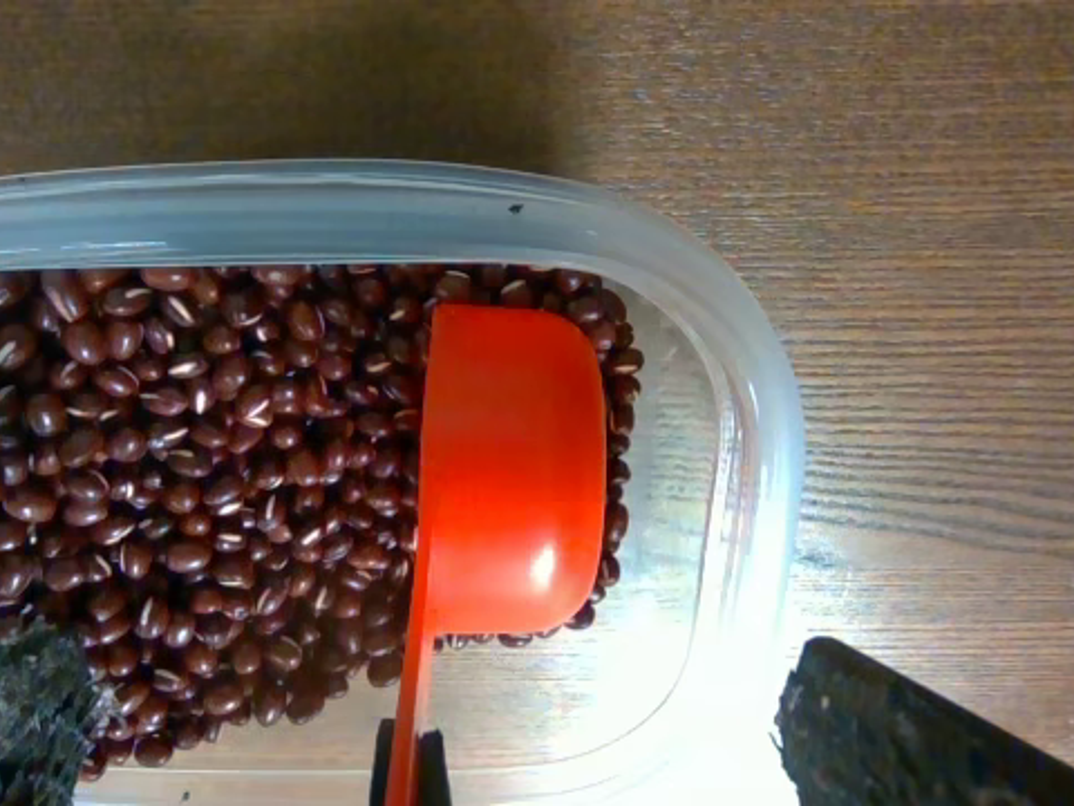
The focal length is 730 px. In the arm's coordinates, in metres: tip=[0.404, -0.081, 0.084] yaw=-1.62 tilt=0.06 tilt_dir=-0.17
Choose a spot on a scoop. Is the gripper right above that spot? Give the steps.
Scoop: pixel (511, 428)
Where the gripper would land: (446, 590)
Error right in the image ≈ 0.009 m
Error up in the image ≈ 0.023 m
Image right, in the arm's axes = (cos(yaw), sin(yaw)) = (cos(-1.62), sin(-1.62)) = (-0.049, -0.999)
Image up, in the arm's axes = (-sin(yaw), cos(yaw)) = (0.999, -0.049)
Move = error right × image right + error up × image up = 0.009 × (-0.049, -0.999) + 0.023 × (0.999, -0.049) = (0.023, -0.010) m
Goal = tip + move = (0.404, -0.081) + (0.023, -0.010) = (0.427, -0.091) m
Distance to move = √(0.023² + (-0.010)²) = 0.025 m
Lined up (within 0.02 m)? 0.025 ≥ 0.02, so no
